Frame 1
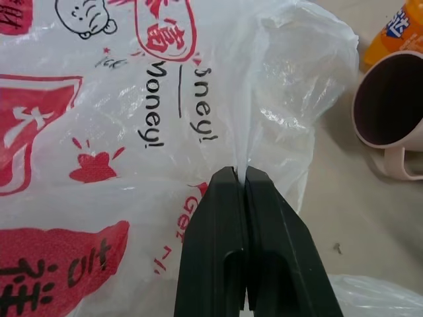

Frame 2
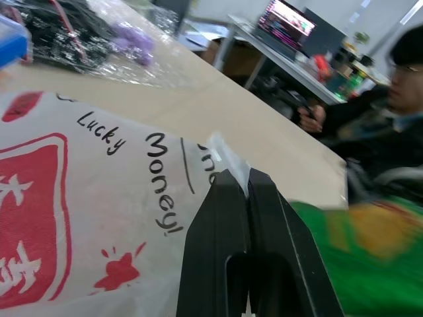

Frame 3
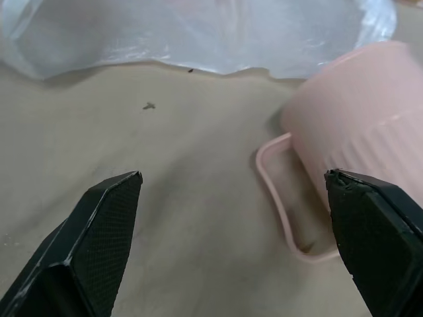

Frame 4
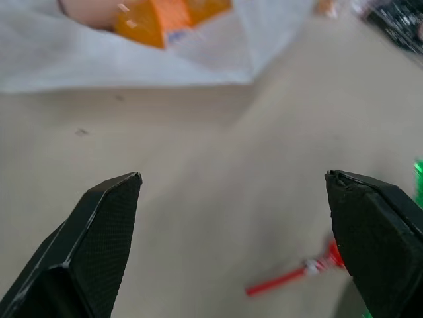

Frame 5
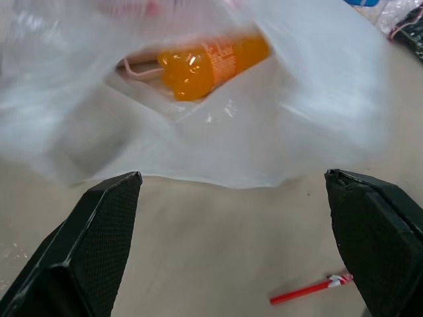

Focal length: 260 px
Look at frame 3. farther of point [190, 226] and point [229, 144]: point [229, 144]
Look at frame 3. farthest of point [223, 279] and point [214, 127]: point [214, 127]
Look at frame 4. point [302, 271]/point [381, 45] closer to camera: point [302, 271]
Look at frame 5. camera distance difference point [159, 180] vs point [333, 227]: 0.118 m
